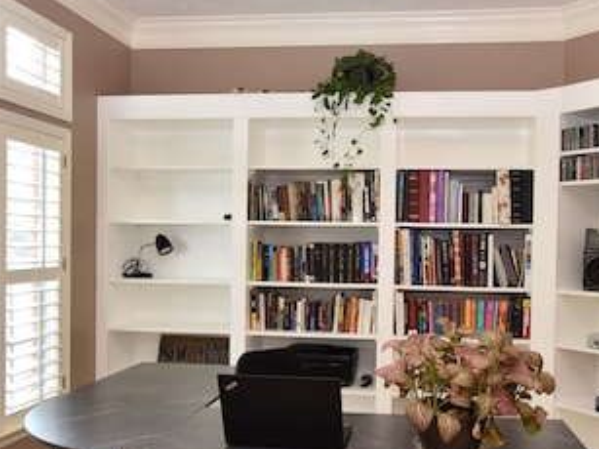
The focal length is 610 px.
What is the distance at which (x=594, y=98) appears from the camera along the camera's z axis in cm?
308

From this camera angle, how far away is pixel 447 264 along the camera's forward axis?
351cm

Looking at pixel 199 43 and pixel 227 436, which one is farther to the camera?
pixel 199 43

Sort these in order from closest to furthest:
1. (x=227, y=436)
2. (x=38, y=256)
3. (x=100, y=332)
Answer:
(x=227, y=436) < (x=38, y=256) < (x=100, y=332)

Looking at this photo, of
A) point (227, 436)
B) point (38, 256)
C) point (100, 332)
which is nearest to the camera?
point (227, 436)

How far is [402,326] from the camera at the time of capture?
3581mm

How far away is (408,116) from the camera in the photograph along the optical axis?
3529 mm

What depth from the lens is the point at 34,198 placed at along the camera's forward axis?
10.8 feet

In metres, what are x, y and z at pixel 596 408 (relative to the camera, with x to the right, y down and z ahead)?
(1.59, 0.99, 3.10)

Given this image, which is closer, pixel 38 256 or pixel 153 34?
pixel 38 256

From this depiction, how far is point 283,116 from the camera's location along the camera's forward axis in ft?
12.2

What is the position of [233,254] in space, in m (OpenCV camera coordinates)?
(-0.38, 0.18, 3.79)

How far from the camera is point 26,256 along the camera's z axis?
127 inches

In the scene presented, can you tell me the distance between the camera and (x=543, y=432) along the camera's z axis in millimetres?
1932

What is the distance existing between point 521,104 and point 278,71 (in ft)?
5.20

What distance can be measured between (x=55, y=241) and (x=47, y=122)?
2.08ft

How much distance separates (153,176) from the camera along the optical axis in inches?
167

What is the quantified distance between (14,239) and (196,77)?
1.64 m

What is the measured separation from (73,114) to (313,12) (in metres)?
1.54

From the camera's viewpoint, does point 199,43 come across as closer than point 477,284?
No

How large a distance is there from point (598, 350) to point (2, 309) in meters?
2.95

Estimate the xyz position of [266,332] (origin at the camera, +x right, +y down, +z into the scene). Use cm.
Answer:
(-19, 66, 378)

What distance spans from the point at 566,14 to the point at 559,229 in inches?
52.3
